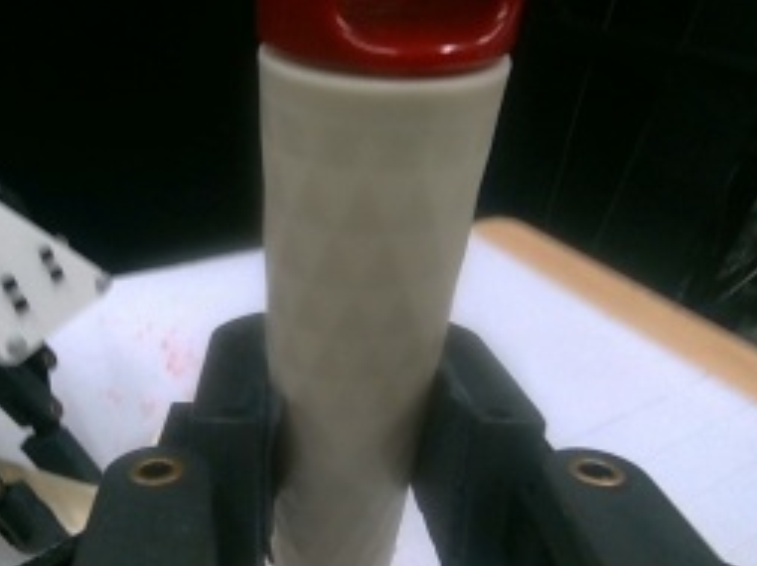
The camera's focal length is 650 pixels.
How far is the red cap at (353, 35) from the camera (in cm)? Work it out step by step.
Physical span ≈ 2.4 cm
Edge pixels: (263, 35), (514, 35)
Span in pixels = 514 − 263 = 251 px
Distance = focal length × physical span / span in pixels = 650 × 2.4 / 251 = 6.2 cm
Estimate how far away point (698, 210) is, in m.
1.28
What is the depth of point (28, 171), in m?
0.84
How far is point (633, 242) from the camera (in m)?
1.37
